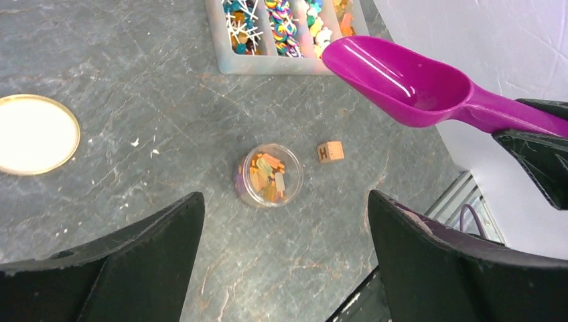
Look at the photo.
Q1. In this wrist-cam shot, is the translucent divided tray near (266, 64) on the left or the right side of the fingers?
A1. left

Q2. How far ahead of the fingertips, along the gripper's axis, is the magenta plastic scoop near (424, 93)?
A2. about 0.125 m

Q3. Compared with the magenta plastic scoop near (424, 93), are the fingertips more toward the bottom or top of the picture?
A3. bottom

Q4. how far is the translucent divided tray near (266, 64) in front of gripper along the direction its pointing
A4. about 0.307 m

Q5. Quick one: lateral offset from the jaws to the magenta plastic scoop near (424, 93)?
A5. 0.122 m to the right

